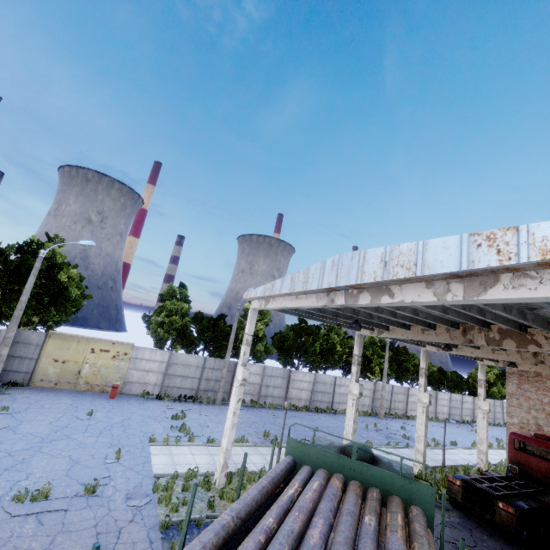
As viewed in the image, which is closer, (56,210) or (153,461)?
(153,461)

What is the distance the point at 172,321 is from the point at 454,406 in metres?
41.1

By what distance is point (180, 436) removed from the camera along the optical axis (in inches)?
620

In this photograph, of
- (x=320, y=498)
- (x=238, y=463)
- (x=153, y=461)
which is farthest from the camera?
(x=238, y=463)

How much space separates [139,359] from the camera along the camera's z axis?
2250 centimetres

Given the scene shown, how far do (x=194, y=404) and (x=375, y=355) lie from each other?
26290 mm

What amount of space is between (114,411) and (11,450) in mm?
6791

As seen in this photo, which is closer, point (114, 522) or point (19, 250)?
point (114, 522)

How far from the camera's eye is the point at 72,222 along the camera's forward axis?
7744 centimetres

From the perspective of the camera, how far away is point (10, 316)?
59.5 ft

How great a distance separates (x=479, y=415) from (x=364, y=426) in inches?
377

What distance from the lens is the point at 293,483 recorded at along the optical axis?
5.52m

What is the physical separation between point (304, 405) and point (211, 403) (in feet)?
33.3

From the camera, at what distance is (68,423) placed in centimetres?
1476

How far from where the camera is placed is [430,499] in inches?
223

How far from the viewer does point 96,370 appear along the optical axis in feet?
69.3

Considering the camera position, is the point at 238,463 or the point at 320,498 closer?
the point at 320,498

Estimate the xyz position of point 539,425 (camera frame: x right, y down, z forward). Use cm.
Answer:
(1773, 1012, 1845)

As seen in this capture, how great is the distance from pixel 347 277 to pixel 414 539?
504 centimetres

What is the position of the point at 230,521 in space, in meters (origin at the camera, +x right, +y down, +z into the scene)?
(-0.65, 3.64, 4.06)

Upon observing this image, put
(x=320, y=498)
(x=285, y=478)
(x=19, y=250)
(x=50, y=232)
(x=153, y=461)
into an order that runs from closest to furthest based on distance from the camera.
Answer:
(x=320, y=498)
(x=285, y=478)
(x=153, y=461)
(x=19, y=250)
(x=50, y=232)

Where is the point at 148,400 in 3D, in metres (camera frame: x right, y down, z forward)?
(-9.84, 9.77, 21.34)

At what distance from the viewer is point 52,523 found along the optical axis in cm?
802
